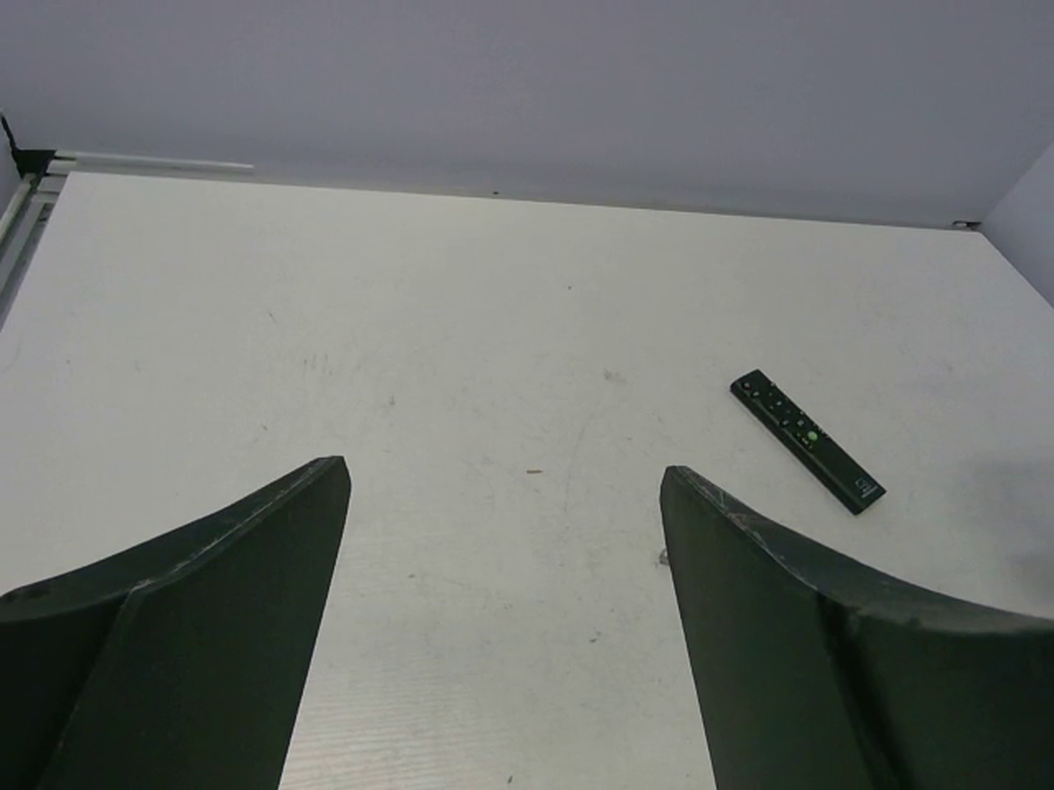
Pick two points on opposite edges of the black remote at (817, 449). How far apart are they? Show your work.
Real span ≈ 14.9 cm
Edges: (743, 375), (871, 503)
Span in pixels = sqrt((871 - 743)^2 + (503 - 375)^2) = 181 px
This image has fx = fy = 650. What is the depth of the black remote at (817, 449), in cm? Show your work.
Distance from the camera = focal length * real span / span in pixels = 650 * 14.9 / 181 = 53.5 cm
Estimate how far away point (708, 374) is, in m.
0.595
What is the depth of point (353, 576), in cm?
41.5
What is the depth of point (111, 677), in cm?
6.7
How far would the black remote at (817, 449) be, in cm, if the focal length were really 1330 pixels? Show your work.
Distance from the camera = focal length * real span / span in pixels = 1330 * 14.9 / 181 = 109.5 cm
